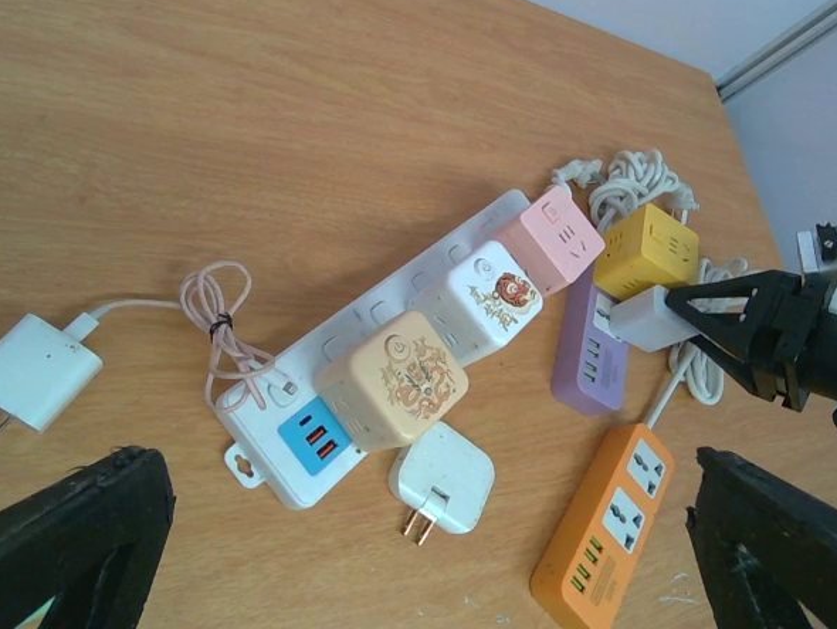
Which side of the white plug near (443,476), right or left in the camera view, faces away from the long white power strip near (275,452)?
right

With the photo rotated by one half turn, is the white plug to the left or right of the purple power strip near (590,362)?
right

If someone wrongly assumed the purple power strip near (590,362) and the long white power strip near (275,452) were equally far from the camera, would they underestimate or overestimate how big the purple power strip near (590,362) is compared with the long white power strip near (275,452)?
underestimate

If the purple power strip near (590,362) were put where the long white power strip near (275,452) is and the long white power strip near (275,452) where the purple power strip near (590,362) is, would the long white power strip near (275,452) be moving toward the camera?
no

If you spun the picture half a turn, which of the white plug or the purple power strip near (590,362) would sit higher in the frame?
the white plug

